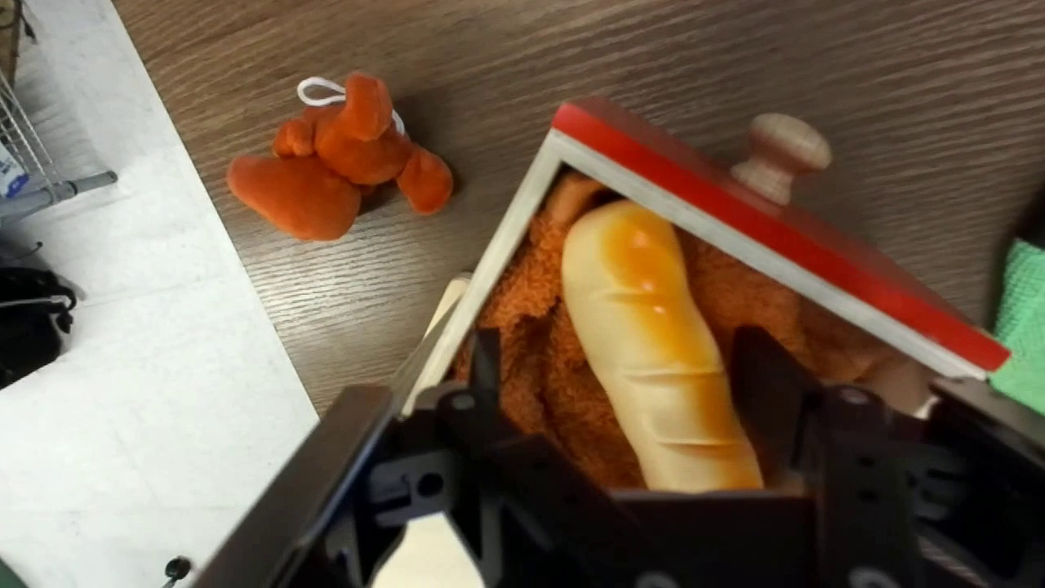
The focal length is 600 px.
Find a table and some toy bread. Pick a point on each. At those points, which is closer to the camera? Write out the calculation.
Table: at (735, 48), depth ≈ 19.9 cm
Toy bread: at (654, 327), depth ≈ 14.5 cm
Compare the depths: 14.5 < 19.9
Closer: toy bread
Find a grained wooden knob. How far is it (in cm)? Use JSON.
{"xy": [784, 151], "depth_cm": 15.6}
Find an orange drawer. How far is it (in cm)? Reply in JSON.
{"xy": [735, 236], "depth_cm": 13.3}
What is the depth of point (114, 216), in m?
1.24
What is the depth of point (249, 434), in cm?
139.0
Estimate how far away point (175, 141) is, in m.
1.12
